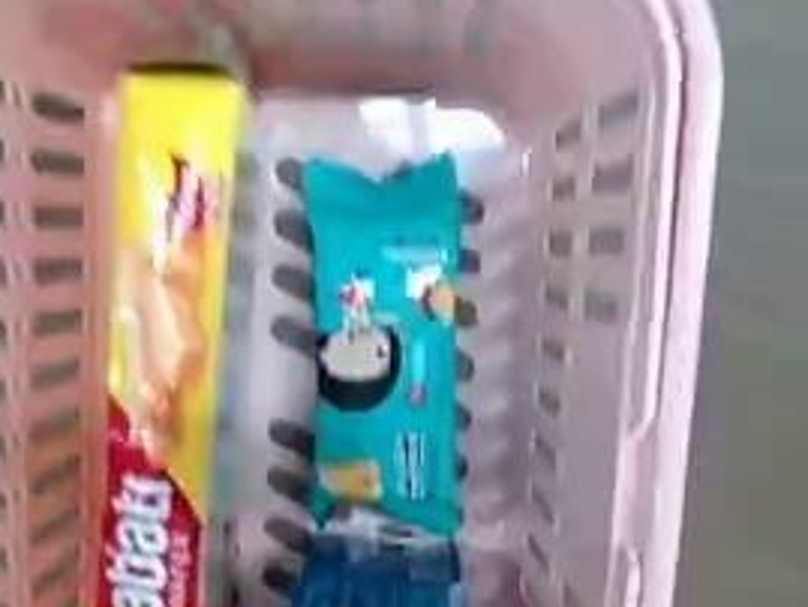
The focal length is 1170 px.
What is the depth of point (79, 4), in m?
0.322
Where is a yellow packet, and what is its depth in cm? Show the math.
Location: (178, 112)
Opposite edges: (109, 407), (214, 414)
Apparent size = sqrt((214 - 109)**2 + (414 - 407)**2) = 105 px
Real size ~ 3.0 cm
Depth = focal length * real size / apparent size = 1170 * 3.0 / 105 = 33.4 cm
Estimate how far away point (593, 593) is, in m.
0.306
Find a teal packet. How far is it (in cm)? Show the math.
Location: (382, 232)
Opposite edges: (382, 181), (382, 512)
Apparent size = 512 - 181 = 331 px
Real size ~ 10.9 cm
Depth = focal length * real size / apparent size = 1170 * 10.9 / 331 = 38.5 cm
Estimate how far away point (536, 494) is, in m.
0.390
